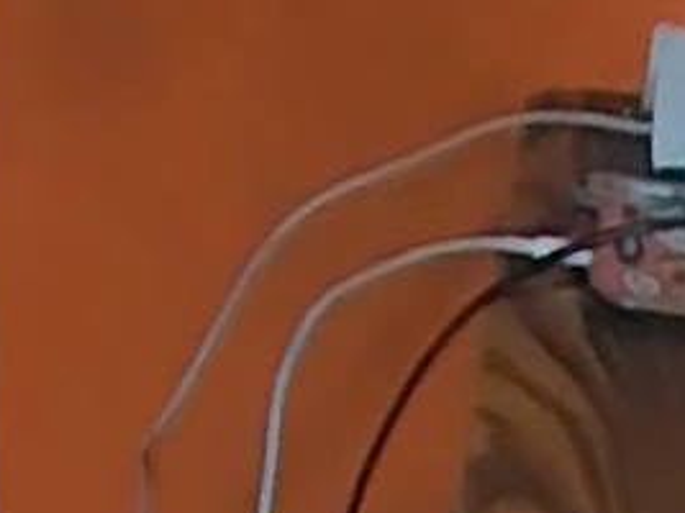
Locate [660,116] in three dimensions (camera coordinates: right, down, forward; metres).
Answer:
(0.092, -0.040, 0.515)

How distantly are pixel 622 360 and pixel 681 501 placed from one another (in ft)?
0.20

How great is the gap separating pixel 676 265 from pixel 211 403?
18.1 cm

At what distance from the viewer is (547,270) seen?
0.47 metres

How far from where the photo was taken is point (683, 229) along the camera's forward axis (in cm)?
48.0

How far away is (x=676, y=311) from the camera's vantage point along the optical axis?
0.47m

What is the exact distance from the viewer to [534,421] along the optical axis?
1.423 feet

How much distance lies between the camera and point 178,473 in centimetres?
62.6

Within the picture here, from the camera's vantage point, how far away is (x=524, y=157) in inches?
21.55

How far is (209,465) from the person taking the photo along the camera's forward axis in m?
0.62

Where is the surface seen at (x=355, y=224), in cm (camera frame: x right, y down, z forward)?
(0.4, -0.9, 52.4)

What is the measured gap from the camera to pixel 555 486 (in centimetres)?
40.8

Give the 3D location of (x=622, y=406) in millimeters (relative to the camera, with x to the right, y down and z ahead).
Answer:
(72, 39, 454)

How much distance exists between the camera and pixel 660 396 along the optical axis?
0.46m
